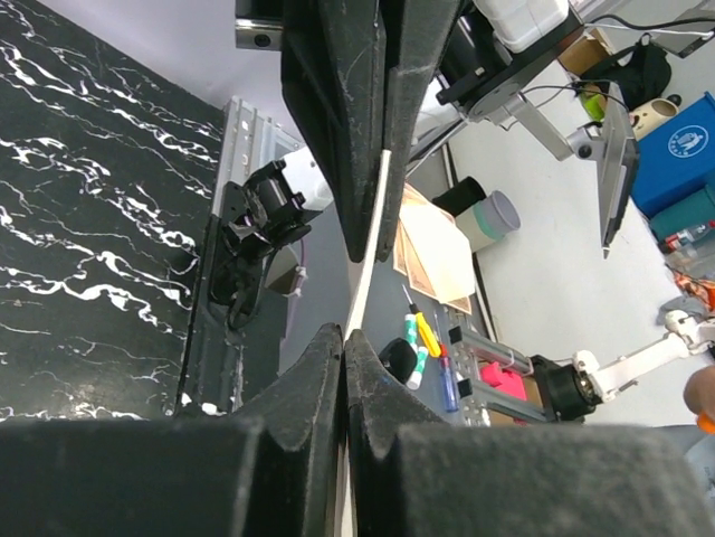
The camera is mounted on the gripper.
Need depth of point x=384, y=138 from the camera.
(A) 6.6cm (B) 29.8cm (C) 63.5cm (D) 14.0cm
D
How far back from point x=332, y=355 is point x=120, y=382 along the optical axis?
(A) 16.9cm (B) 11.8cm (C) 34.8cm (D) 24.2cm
C
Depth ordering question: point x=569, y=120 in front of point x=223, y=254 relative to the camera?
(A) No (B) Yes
A
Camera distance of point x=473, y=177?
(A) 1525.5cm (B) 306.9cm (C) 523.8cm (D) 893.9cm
B
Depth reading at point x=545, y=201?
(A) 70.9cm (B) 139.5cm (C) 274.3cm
C
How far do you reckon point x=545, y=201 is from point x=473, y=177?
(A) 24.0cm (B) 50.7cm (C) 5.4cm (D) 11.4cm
B
